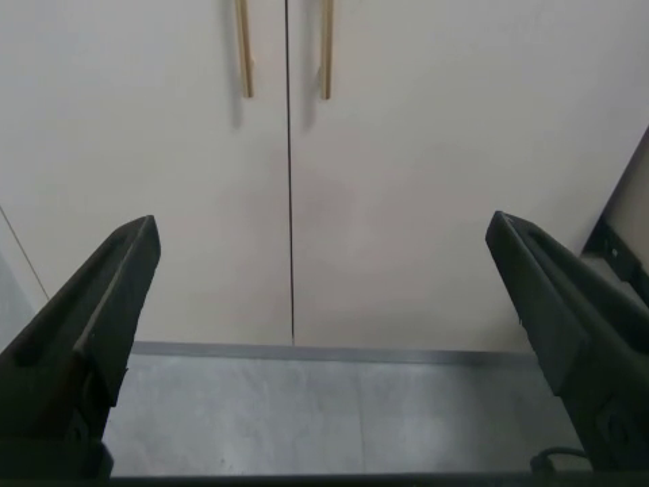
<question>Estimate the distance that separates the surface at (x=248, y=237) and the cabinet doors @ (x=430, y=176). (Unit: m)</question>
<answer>~0.26 meters</answer>
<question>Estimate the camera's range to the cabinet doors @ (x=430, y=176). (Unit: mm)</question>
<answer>About 572 millimeters from the camera.</answer>
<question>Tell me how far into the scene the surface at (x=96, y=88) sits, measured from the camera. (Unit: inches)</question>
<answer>Close to 19 inches.</answer>
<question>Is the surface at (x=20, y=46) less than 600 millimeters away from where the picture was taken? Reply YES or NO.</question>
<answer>YES.</answer>
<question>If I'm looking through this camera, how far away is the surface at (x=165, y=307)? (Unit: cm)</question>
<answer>About 72 centimeters from the camera.</answer>
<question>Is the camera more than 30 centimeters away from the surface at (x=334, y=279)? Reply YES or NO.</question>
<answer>YES.</answer>
